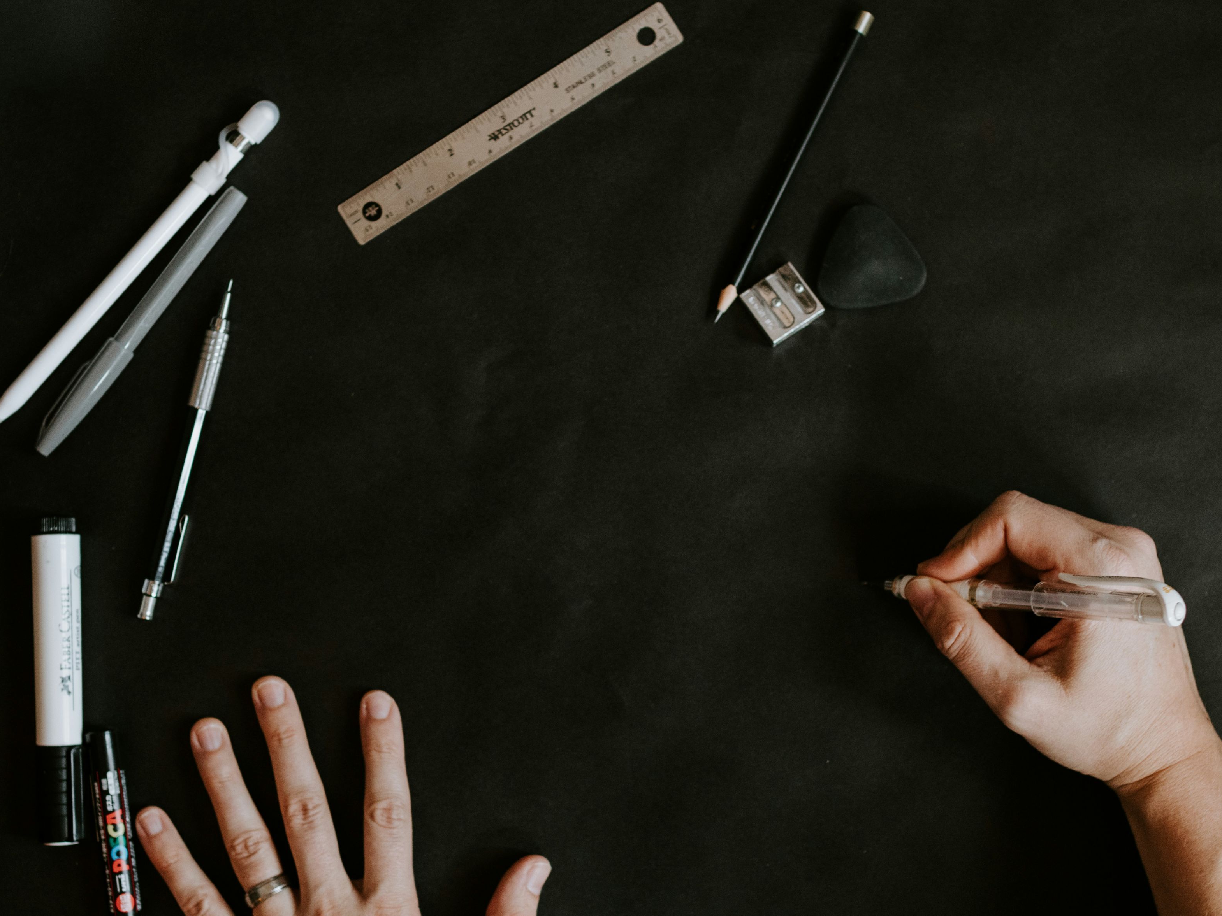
Prompt: Could you estimate how far the pen held in hand near (1071, 598) is from the camera?
(A) 210 mm
(B) 53 mm
(C) 105 mm
(D) 420 mm
Response: D

Prompt: How far is the black pencil from me, looking through this camera?
(A) 310 mm
(B) 489 mm
Response: B

Prompt: Please determine how far apart the spot at pixel (769, 464) and the pen held in hand near (1071, 598) are.
(A) 138 mm
(B) 264 mm
Response: A

Prompt: What is the distance between the camera and the spot at pixel (374, 428)?
(A) 131 mm
(B) 317 mm
(C) 493 mm
(D) 204 mm
Response: C

Prompt: What distance is the spot at pixel (818, 780) from the camera at?
(A) 2354 mm
(B) 495 mm
(C) 1079 mm
(D) 227 mm
Response: B

Prompt: At what distance from the camera does the spot at pixel (953, 93) appear?
(A) 1927 mm
(B) 499 mm
(C) 981 mm
(D) 254 mm
Response: B

Prompt: What's the as-the-crow-flies distance from the spot at pixel (374, 428) to the black pencil near (792, 167)?
(A) 418 mm
(B) 214 mm
Response: B

Prompt: Quick one: depth of the spot at pixel (769, 464)?
(A) 275 mm
(B) 496 mm
(C) 895 mm
Response: B

